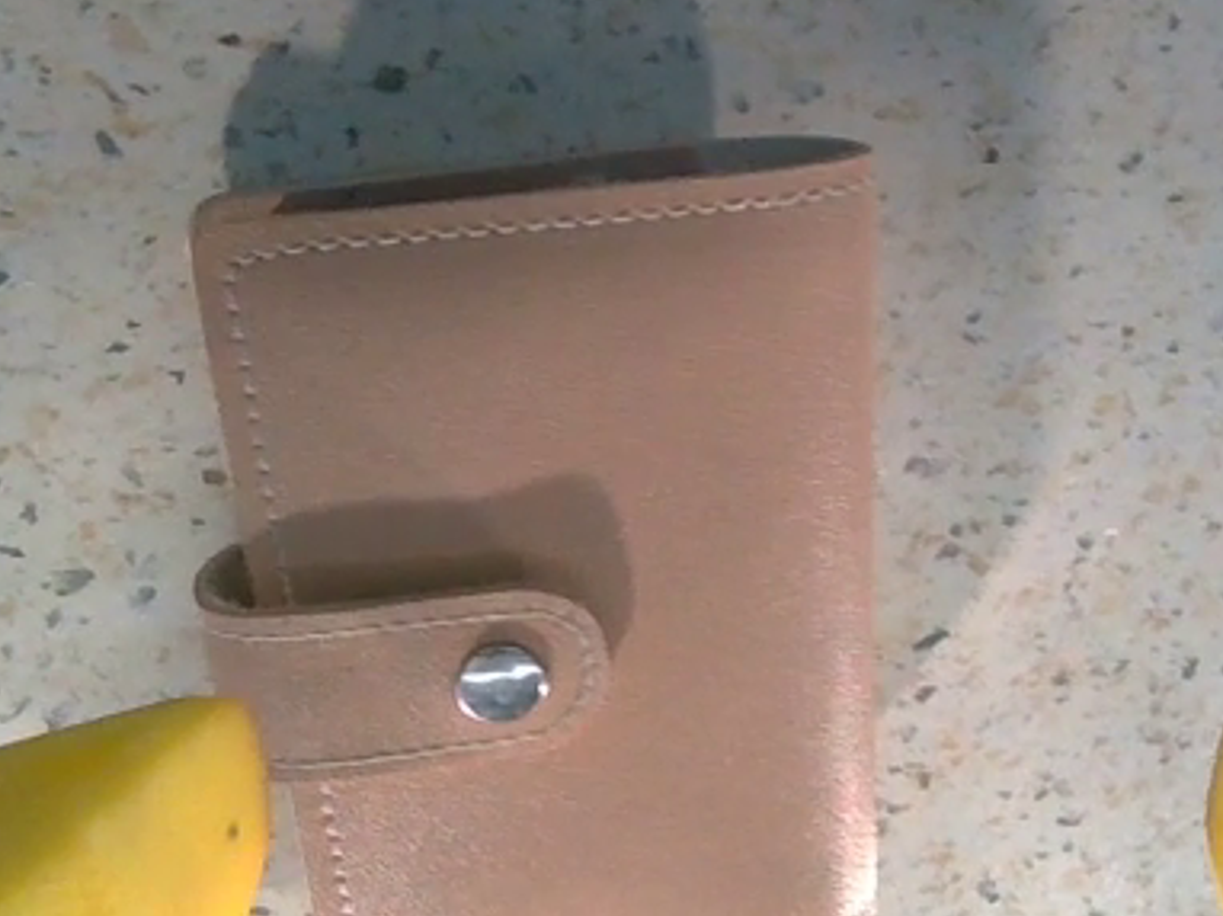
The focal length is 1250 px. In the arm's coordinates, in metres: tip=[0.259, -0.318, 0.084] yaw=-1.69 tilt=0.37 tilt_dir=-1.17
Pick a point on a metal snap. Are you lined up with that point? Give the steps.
Metal snap: pixel (501, 677)
Where the gripper would land: (591, 494)
Offset right in the picture ≈ -0.012 m
Offset up in the picture ≈ -0.018 m
Picture right, in the arm's axes = (cos(yaw), sin(yaw)) = (cos(-1.69), sin(-1.69)) = (-0.119, -0.993)
Picture up, in the arm's axes = (-sin(yaw), cos(yaw)) = (0.993, -0.119)
Move = offset right · picture right + offset up · picture up = -0.012 · (-0.119, -0.993) + (-0.018) · (0.993, -0.119) = (-0.016, 0.014) m
Goal = tip + move = (0.259, -0.318) + (-0.016, 0.014) = (0.243, -0.304) m
Length of the move = √((-0.016)² + 0.014²) = 0.021 m
Lined up (within 0.02 m)? 0.021 ≥ 0.02, so no
